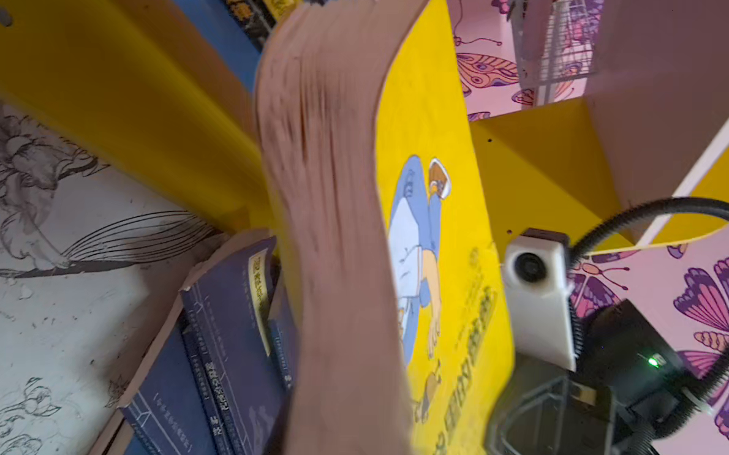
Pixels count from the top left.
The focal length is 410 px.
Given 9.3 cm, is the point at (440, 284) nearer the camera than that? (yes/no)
No.

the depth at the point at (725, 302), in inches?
29.9

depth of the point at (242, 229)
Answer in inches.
16.4

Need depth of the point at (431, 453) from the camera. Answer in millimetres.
77

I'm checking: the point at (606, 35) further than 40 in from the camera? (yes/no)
No.

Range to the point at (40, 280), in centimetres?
22.7

